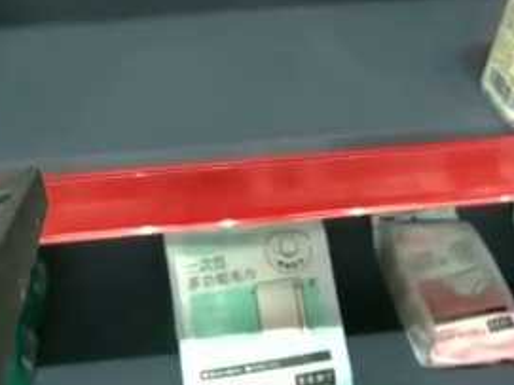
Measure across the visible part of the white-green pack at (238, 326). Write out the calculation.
Real size ~ 17.2 cm
Edges: (176, 335), (338, 314)
Size in the image = sqrt((338 - 176)**2 + (335 - 314)**2) = 163 px
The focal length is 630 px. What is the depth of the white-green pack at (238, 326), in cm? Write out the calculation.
Distance = focal length * real size / size in the image = 630 * 17.2 / 163 = 66.5 cm
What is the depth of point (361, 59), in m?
0.396
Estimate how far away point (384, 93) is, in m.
0.374
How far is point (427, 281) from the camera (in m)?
0.727
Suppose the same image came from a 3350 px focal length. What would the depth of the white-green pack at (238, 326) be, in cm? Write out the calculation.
Distance = focal length * real size / size in the image = 3350 * 17.2 / 163 = 353.5 cm
